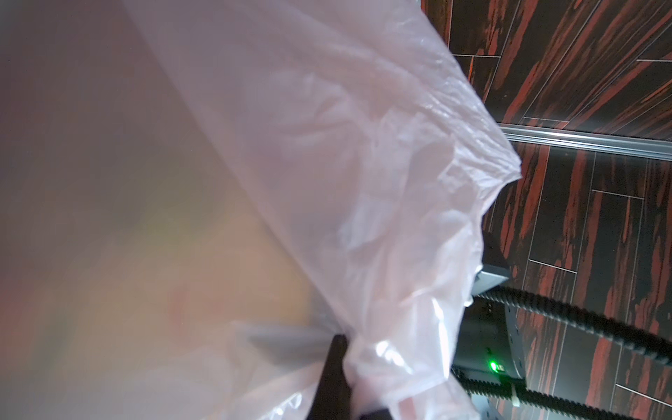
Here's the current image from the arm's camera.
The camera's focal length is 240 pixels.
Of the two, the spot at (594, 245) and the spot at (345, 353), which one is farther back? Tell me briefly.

It's the spot at (594, 245).

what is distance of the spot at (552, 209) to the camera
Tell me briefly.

It's roughly 0.684 m from the lens.

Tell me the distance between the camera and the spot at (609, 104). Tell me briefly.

It's about 0.547 m away.

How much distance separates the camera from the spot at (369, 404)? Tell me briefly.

Its depth is about 0.064 m.

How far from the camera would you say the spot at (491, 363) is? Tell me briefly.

The spot at (491, 363) sits about 0.173 m away.

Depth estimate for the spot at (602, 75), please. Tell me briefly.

The depth is 0.484 m.

